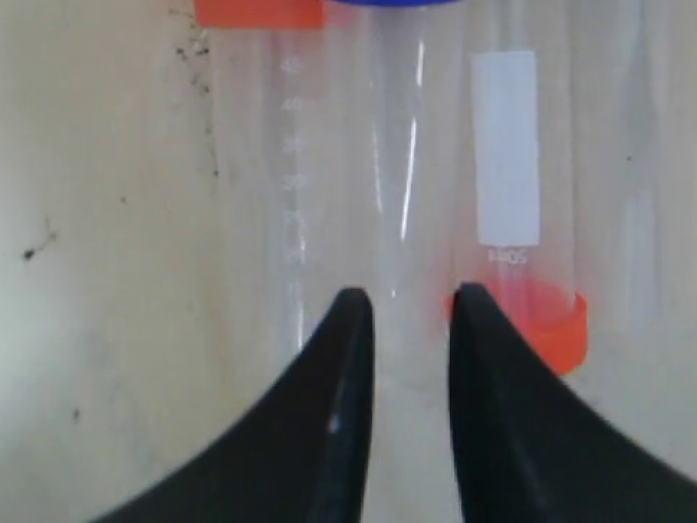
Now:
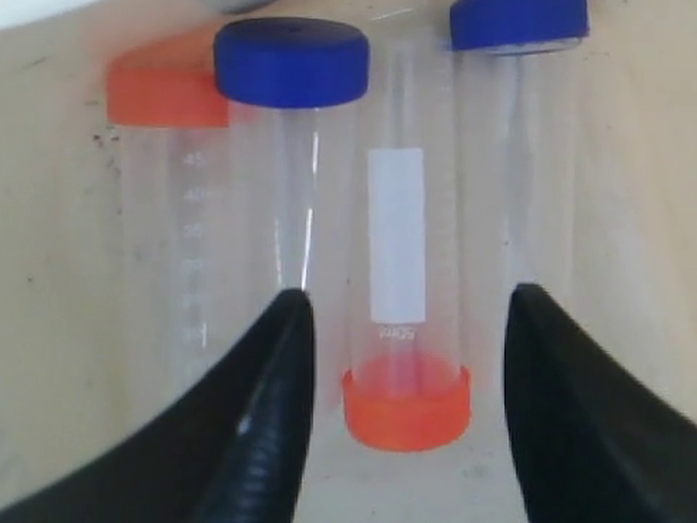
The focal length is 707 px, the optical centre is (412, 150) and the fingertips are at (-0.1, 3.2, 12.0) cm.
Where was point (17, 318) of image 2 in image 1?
[114, 239]
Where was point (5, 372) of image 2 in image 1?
[106, 296]
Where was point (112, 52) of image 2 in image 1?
out of view
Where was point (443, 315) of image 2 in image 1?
[557, 238]
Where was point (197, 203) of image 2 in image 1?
[295, 114]
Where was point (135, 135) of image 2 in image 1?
[227, 41]
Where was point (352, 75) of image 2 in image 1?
out of view
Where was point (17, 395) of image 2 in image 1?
[121, 320]
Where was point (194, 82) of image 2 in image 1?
out of view
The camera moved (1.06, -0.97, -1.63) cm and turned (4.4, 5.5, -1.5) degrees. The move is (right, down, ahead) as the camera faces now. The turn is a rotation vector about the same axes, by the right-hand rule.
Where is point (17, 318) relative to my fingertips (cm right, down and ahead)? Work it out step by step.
In image 1: (114, 239)
Lens distortion: small
With the camera's turn undone = (114, 239) rotated by (-4.4, -5.5, 1.5) degrees = (23, 291)
Disparity in y = 291 - 318 = -27 px
Pixels from centre = 291 - 150 = 141 px
Depth = (focal length · move down - pixels from centre · move ahead) / disparity = (707 · (-0.97) - 141 · (-1.63)) / (-27) = (-685.79 - (-229.83)) / (-27) = -455.96 / (-27) = 16.9 cm
Right of the camera = (x - centre x) · depth / focal length = (17 - 412) · 16.9 / 707 = -9.4 cm
Down from the camera = (y - centre y) · depth / focal length = (318 - 150) · 16.9 / 707 = 4.0 cm
From the fingertips = (right, down, depth) - fingertips = (-9.4, 4.0, 16.9) - (-0.1, 3.2, 12.0) = (-9.3, 0.8, 4.9) cm
Is that point where the fingertips would close? no
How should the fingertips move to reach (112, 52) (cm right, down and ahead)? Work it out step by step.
In image 1: out of view, so can't triangulate
Depth ≈ 15.2 cm
Right of the camera = (x - centre x) · depth / focal length = (112 - 412) · 15.2 / 707 = -6.4 cm
Down from the camera = (y - centre y) · depth / focal length = (52 - 150) · 15.2 / 707 = -2.1 cm
From the fingertips = (right, down, depth) - fingertips = (-6.4, -2.1, 15.2) - (-0.1, 3.2, 12.0) = (-6.3, -5.3, 3.2) cm
Is that point where the fingertips would close? no
